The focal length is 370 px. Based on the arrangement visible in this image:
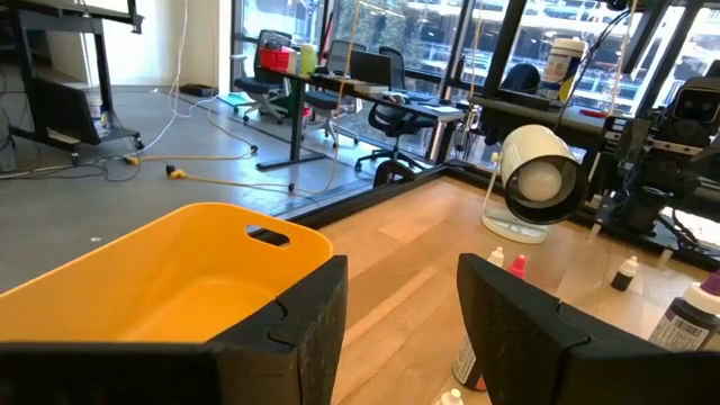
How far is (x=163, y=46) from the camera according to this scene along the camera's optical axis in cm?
463.4

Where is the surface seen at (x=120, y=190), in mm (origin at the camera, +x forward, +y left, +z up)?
(2322, 1559, 97)

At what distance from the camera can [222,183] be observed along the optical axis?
2.665 metres

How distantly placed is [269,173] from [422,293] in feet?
9.067

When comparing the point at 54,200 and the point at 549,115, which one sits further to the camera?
the point at 54,200

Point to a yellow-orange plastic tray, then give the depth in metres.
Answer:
(170,270), 0.318 metres

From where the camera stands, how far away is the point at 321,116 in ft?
14.209

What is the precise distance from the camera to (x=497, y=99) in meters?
1.085

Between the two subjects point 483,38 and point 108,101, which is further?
point 483,38

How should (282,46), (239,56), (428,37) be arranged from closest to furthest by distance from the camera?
(282,46)
(428,37)
(239,56)

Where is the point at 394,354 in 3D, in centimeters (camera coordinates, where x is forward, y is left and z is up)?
(31.8, -2.8, -13.1)

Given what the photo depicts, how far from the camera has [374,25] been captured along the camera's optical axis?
385.0cm

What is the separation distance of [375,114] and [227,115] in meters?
2.117

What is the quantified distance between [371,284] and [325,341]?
34.2cm

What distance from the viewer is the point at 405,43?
12.255ft

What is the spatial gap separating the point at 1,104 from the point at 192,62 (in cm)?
264.5

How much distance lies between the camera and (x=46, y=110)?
250.8cm

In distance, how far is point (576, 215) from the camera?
2.262 ft
